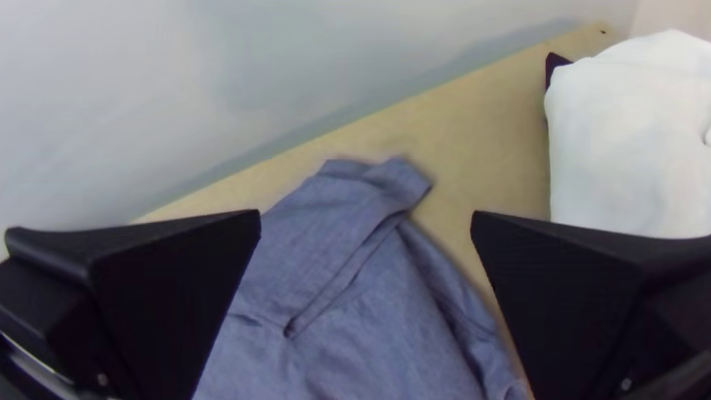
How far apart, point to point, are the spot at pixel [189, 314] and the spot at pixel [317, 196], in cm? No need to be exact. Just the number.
22

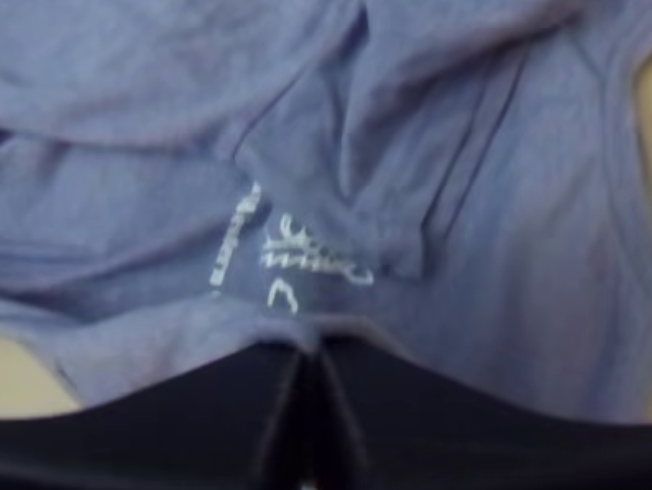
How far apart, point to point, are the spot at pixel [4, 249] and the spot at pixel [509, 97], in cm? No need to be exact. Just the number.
25

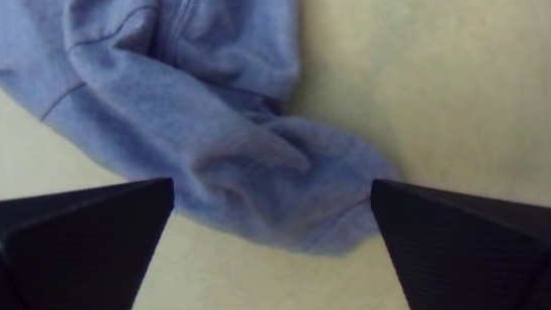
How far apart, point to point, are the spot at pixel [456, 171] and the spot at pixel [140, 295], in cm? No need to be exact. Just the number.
17

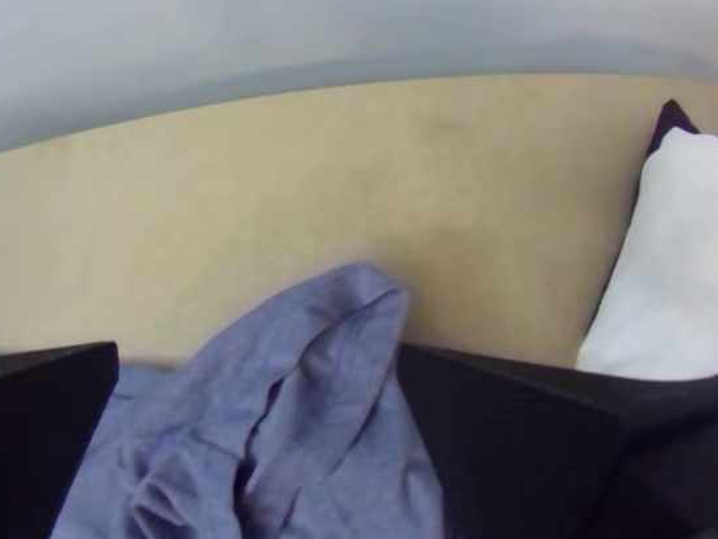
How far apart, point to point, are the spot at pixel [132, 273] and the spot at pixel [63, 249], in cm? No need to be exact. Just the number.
7

